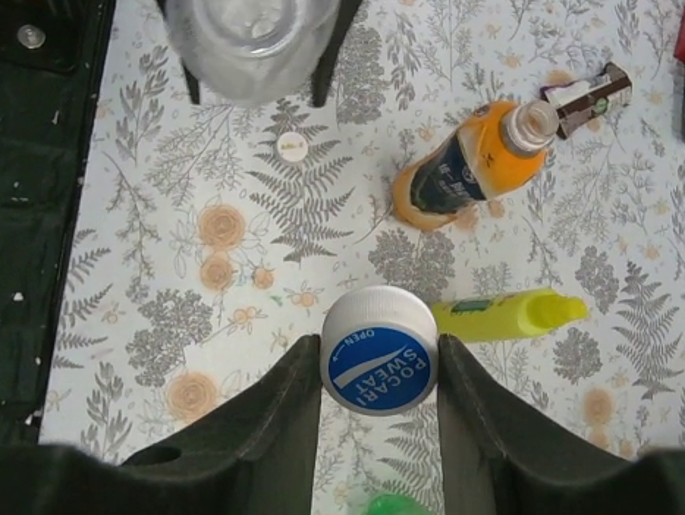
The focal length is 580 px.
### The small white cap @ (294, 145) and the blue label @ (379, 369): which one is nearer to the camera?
blue label

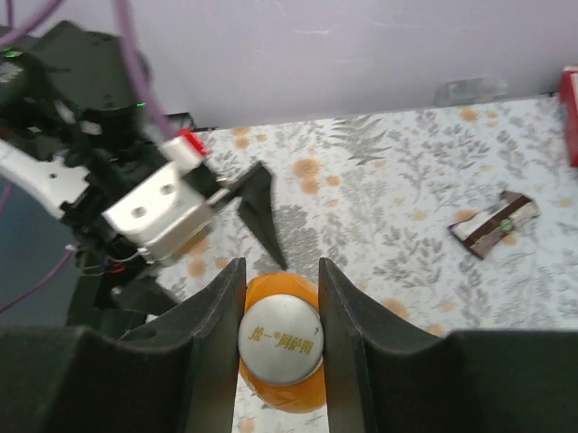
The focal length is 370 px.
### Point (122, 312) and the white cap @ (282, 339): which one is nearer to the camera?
white cap @ (282, 339)

